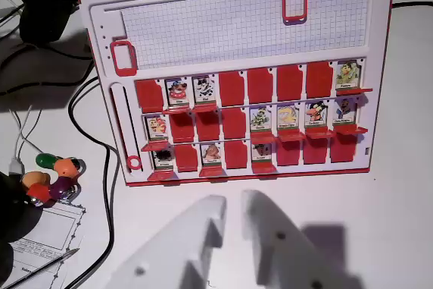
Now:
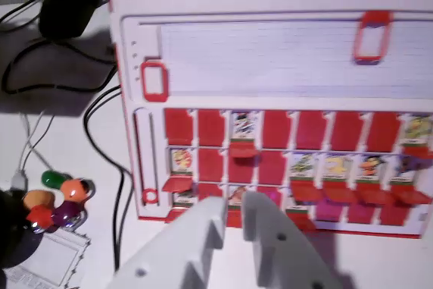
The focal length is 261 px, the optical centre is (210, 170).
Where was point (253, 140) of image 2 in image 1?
[214, 101]
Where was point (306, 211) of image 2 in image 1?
[270, 159]
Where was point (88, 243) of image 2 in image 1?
[84, 212]
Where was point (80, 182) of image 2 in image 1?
[71, 160]
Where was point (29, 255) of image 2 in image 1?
[31, 228]
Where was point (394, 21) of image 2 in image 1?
out of view
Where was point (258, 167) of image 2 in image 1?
[222, 124]
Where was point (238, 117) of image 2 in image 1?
[198, 83]
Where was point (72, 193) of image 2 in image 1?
[64, 170]
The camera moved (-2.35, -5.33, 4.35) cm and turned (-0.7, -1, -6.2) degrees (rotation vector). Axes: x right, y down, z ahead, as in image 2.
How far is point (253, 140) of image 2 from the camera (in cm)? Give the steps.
Match in image 1: (214, 101)
Lens distortion: small
With the camera's turn undone = (214, 101) rotated by (0.7, 1, 6.2) degrees = (226, 99)
Parallax in y = 99 − 140 = -41 px
Pixels from centre = 99 − 170 = -71 px
Depth = (focal length × move down − pixels from centre × move ahead) ÷ parallax = (261 × (-5.33) − (-71) × 4.35) ÷ (-41) = (-1391.13 − (-308.85)) ÷ (-41) = -1082.28 ÷ (-41) = 26.4 cm
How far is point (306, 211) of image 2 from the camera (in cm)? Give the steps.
Match in image 1: (270, 159)
Lens distortion: small
With the camera's turn undone = (270, 159) rotated by (0.7, 1, 6.2) degrees = (276, 163)
Parallax in y = 163 − 211 = -48 px
Pixels from centre = 163 − 170 = -7 px
Depth = (focal length × move down − pixels from centre × move ahead) ÷ parallax = (261 × (-5.33) − (-7) × 4.35) ÷ (-48) = (-1391.13 − (-30.45)) ÷ (-48) = -1360.68 ÷ (-48) = 28.3 cm
